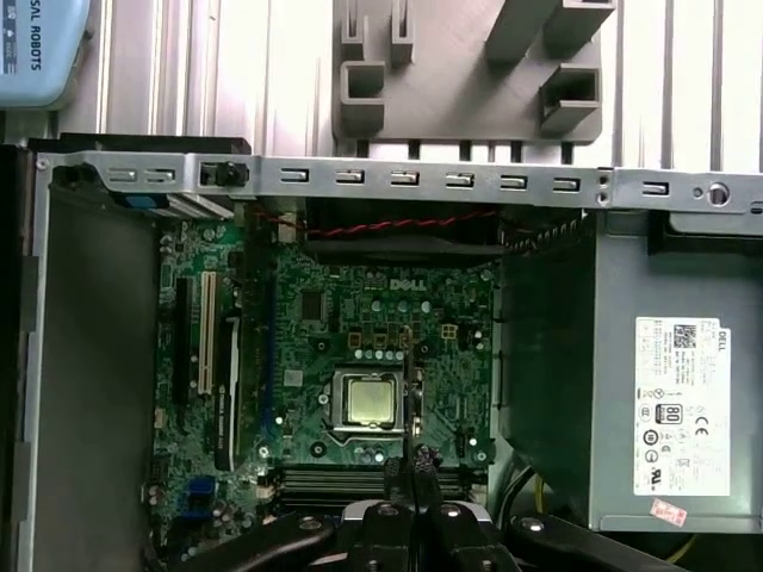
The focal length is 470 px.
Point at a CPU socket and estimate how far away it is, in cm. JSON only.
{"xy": [366, 392], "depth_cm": 33.8}
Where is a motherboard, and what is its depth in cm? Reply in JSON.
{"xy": [287, 352], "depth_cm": 34.4}
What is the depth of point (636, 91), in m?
0.367
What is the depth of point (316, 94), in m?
0.362
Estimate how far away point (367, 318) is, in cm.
34.5
